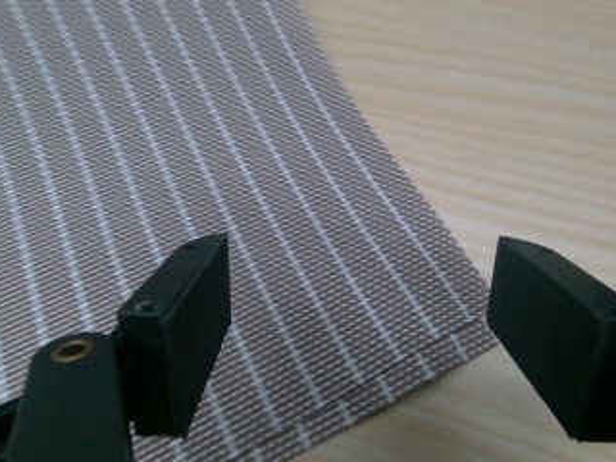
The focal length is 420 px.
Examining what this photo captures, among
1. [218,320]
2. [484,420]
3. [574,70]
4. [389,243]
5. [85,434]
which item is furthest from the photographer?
[574,70]

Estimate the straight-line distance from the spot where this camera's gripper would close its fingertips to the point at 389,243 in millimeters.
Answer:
34

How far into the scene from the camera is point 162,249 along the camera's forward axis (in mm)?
142

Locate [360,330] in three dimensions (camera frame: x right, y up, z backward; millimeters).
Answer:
(16, -31, -129)

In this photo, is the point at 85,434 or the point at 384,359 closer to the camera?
the point at 85,434

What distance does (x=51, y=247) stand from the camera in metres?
0.143

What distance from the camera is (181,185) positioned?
15.4 centimetres

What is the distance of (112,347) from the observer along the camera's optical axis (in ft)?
0.212

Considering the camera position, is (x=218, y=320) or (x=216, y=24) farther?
(x=216, y=24)

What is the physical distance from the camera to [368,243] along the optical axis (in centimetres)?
14.2

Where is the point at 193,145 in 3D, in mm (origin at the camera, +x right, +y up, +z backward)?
(-44, 33, -162)

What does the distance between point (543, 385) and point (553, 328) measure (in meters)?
0.012

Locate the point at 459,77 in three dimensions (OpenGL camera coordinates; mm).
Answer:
(65, 66, -178)

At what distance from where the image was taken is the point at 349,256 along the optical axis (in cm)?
14.0

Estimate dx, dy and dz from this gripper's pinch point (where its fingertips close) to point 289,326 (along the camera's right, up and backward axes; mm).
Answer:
(-17, -23, -17)

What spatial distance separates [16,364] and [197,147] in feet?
0.301

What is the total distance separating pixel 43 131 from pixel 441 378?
0.561 ft

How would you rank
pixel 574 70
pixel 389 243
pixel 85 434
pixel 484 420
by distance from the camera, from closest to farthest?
pixel 85 434, pixel 484 420, pixel 389 243, pixel 574 70

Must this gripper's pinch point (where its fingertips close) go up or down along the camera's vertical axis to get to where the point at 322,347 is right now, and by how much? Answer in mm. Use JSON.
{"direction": "down", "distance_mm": 29}

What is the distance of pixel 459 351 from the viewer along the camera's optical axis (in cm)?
12.5

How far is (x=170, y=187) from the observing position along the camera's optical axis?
15.4 cm

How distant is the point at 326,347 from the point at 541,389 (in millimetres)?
62

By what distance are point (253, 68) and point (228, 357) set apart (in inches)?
4.80

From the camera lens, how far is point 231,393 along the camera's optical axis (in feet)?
0.396

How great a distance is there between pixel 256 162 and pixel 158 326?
4.02 inches

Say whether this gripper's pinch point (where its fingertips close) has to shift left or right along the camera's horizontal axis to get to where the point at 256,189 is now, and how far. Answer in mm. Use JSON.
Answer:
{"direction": "left", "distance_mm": 30}

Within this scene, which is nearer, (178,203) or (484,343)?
(484,343)
